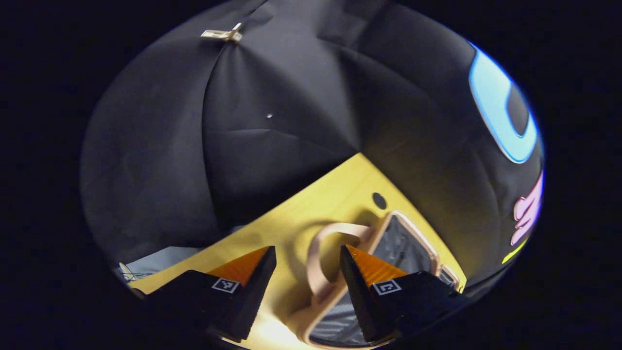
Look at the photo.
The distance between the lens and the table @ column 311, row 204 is 29 cm.
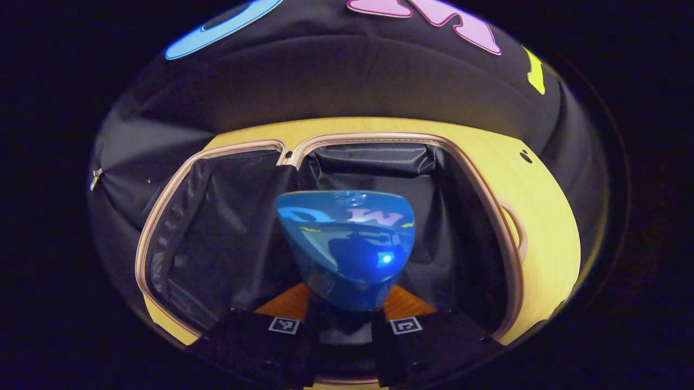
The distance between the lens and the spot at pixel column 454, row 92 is 27 cm.
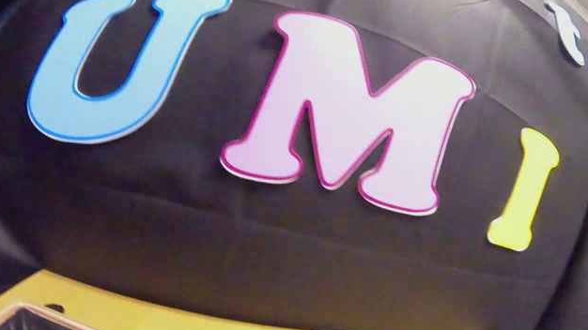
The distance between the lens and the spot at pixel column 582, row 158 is 52 cm.
